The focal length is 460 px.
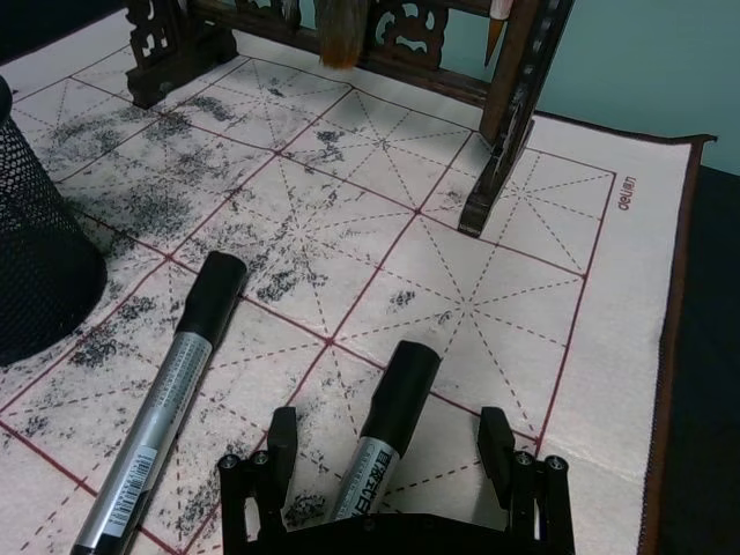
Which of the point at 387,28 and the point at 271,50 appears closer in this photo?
the point at 387,28

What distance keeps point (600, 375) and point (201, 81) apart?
13.07 inches

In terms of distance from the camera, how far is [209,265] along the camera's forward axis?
0.212m

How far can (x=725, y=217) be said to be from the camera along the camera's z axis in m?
0.266

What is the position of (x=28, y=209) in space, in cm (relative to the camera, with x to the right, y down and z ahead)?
(-13.0, -2.6, 17.3)

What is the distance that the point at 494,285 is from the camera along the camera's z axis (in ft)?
0.760

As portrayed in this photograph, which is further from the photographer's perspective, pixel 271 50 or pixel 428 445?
pixel 271 50

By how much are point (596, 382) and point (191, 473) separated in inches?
6.78

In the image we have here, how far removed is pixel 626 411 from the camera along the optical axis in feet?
0.627

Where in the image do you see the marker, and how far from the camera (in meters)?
(387, 409), 0.173 meters

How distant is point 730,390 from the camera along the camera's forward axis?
0.648 feet

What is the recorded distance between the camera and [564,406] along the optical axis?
19.2cm

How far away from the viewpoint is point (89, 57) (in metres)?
0.360

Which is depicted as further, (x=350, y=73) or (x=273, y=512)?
(x=350, y=73)

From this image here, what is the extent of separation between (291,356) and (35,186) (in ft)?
0.401

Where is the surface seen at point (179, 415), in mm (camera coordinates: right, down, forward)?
(-74, 54, 177)

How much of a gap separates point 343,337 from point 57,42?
36.8 centimetres

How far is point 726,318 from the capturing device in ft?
0.726
